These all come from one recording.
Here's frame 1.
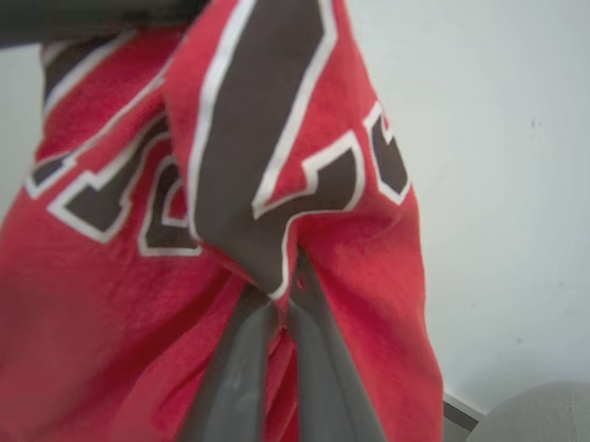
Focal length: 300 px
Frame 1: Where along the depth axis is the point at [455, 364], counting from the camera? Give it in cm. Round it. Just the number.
57
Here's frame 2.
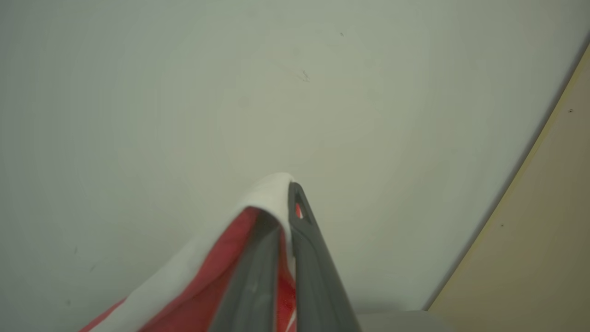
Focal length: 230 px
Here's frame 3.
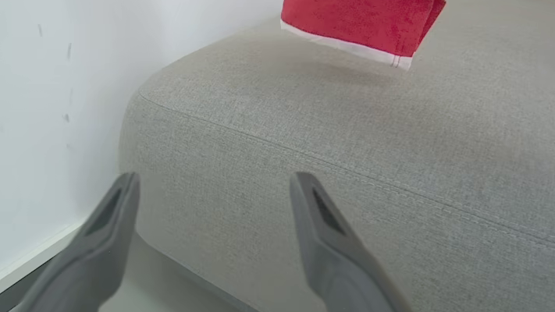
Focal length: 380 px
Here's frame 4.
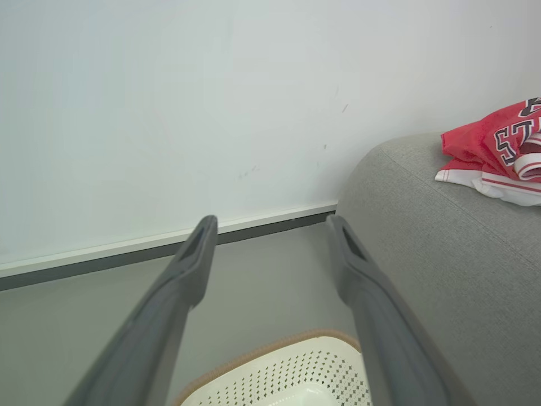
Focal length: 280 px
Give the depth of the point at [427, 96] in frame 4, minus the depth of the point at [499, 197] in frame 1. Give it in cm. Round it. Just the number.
22
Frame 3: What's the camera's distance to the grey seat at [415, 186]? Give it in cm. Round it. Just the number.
33
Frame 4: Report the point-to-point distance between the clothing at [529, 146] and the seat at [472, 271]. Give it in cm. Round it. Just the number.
18
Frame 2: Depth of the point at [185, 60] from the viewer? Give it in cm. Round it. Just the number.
33
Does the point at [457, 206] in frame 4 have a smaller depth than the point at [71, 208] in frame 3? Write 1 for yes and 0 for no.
1
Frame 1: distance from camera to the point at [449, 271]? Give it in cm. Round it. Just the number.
54
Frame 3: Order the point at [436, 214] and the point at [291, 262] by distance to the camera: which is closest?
point at [436, 214]
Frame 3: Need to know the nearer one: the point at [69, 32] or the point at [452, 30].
point at [69, 32]
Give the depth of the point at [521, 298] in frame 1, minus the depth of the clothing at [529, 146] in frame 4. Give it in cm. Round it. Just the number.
15
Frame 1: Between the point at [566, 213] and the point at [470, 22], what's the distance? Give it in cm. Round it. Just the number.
32
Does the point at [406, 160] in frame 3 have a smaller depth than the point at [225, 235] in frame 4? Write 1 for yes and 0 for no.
1
